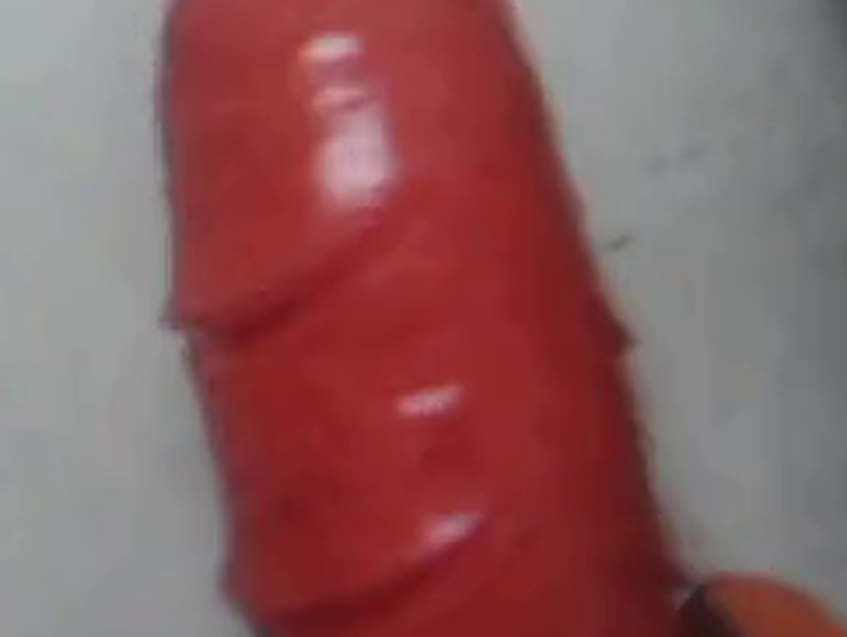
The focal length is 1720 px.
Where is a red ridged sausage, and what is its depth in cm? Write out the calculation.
Position in the image: (453, 575)
Edges: (230, 585), (654, 511)
Size in the image = sqrt((654 - 230)^2 + (585 - 511)^2) = 430 px
True size: about 2.7 cm
Distance = focal length * true size / size in the image = 1720 * 2.7 / 430 = 10.8 cm
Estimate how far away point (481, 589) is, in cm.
10.2
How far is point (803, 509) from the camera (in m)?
0.140
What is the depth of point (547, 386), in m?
0.103
